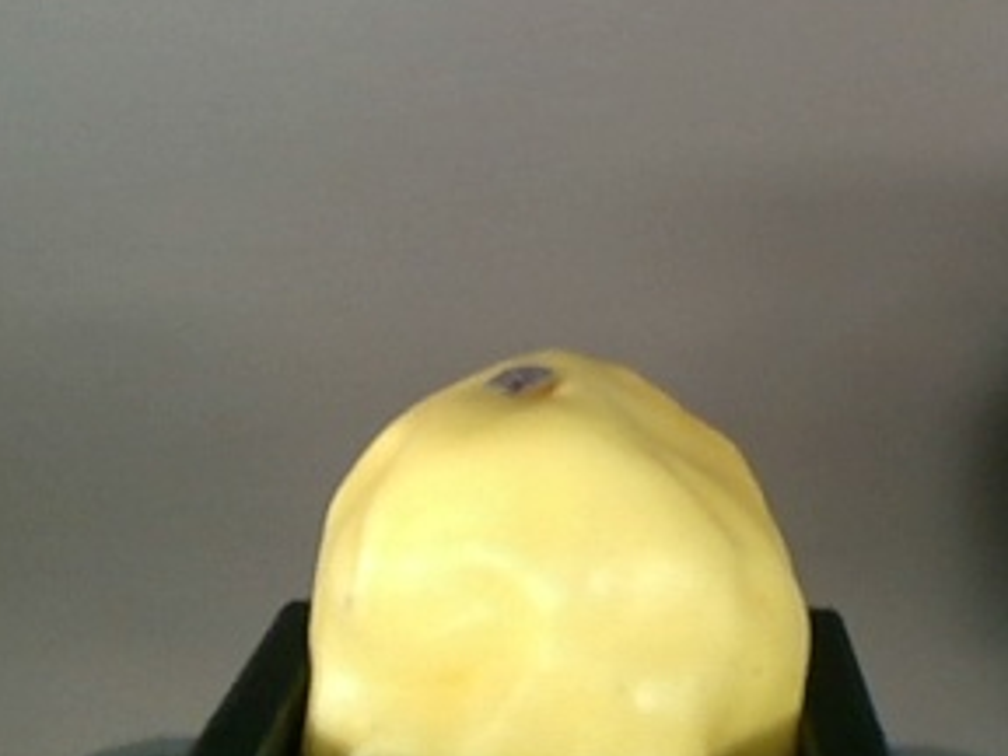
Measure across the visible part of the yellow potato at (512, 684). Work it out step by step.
Physical span ~ 4.9 cm
Edges: (313, 684), (803, 684)
Apparent span = 803 - 313 = 490 px
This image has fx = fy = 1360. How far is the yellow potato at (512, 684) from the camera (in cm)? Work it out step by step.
Depth = focal length * physical span / apparent span = 1360 * 4.9 / 490 = 13.6 cm
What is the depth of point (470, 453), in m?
0.136
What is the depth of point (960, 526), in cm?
35.6
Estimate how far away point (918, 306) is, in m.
0.348
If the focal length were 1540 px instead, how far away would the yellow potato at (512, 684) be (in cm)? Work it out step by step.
Depth = focal length * physical span / apparent span = 1540 * 4.9 / 490 = 15.4 cm
